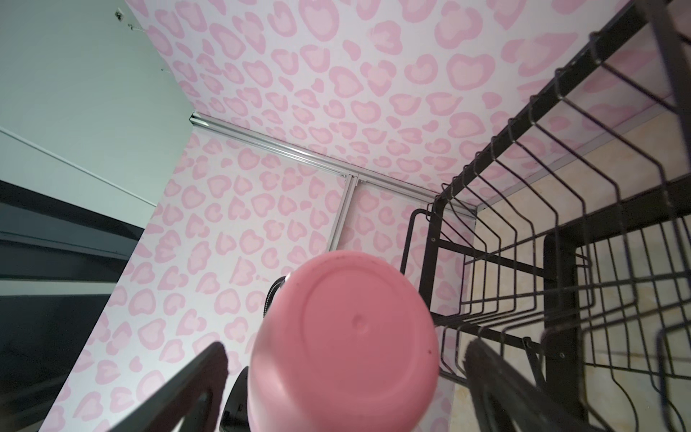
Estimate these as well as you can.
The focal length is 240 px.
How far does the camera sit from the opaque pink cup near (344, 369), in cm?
About 7.3 cm.
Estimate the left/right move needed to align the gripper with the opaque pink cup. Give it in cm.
0.1 cm right.
